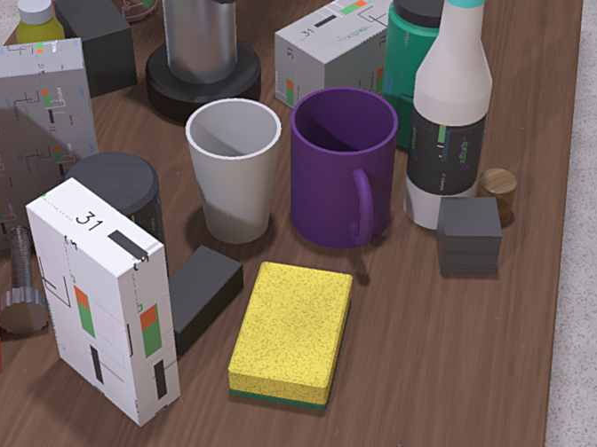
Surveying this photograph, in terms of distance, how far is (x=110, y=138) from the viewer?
1.030 m

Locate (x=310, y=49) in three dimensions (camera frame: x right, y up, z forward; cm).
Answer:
(1.1, 15.8, 100.3)

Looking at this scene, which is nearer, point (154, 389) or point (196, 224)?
point (154, 389)

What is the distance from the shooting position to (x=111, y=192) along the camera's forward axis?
817mm

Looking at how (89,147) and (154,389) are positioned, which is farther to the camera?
(89,147)

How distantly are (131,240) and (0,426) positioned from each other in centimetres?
19.6

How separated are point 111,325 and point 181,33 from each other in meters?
0.355

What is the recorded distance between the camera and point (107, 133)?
1.036m

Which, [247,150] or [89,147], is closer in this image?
[89,147]

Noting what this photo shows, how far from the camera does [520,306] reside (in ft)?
2.909

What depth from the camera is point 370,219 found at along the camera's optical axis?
2.824 feet

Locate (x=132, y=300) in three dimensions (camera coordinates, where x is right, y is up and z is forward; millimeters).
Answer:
(-107, -50, 713)

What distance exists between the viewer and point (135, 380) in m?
0.764

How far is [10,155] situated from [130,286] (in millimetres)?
216

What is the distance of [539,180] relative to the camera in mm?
994

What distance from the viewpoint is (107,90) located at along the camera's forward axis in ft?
3.530

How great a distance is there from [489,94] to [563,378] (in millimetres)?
1030
